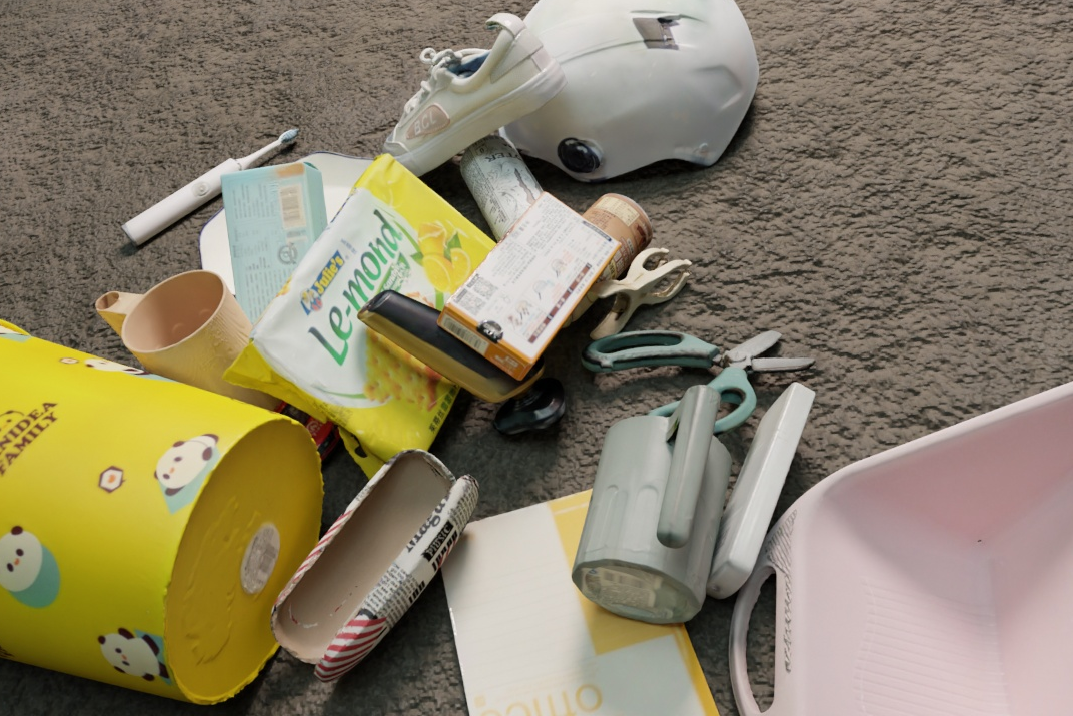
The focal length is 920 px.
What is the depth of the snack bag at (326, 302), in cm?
72.7
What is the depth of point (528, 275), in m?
0.67
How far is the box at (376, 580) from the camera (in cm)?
60.3
